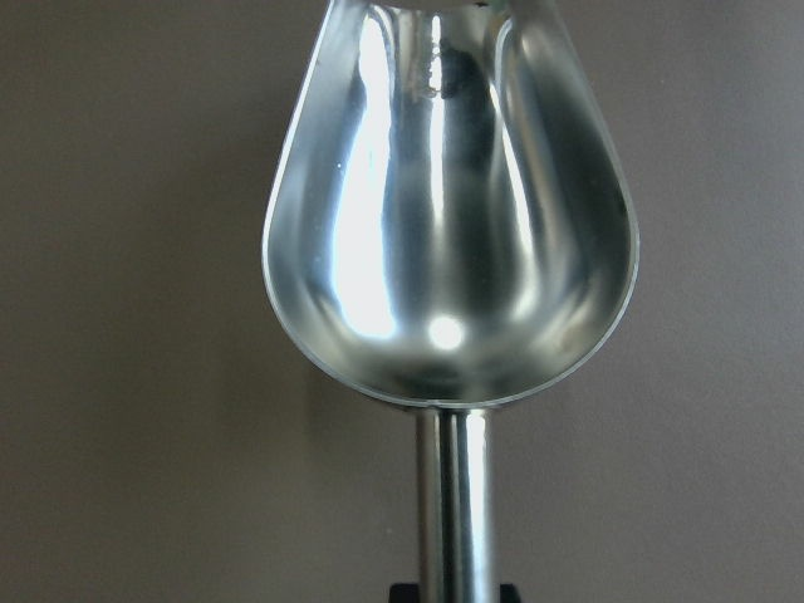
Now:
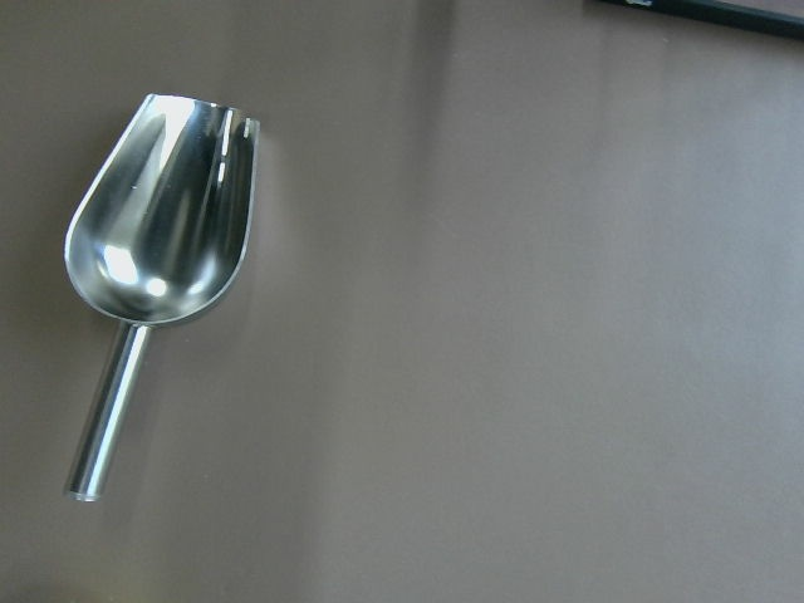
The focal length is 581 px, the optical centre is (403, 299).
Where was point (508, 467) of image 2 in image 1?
out of view
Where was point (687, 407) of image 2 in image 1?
out of view
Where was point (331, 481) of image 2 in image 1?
out of view
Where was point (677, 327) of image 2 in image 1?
out of view
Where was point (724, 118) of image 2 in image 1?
out of view
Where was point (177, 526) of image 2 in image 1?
out of view
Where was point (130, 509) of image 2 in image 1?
out of view
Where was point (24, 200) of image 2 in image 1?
[132, 296]
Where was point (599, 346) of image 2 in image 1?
out of view
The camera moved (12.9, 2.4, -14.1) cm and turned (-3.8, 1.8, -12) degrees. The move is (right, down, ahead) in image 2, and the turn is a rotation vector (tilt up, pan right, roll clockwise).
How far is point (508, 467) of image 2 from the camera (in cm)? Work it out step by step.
Same point in image 1: out of view, so can't triangulate
Depth ≈ 35.8 cm
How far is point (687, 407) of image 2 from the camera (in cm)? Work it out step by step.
Same point in image 1: out of view, so can't triangulate
Depth ≈ 36.2 cm
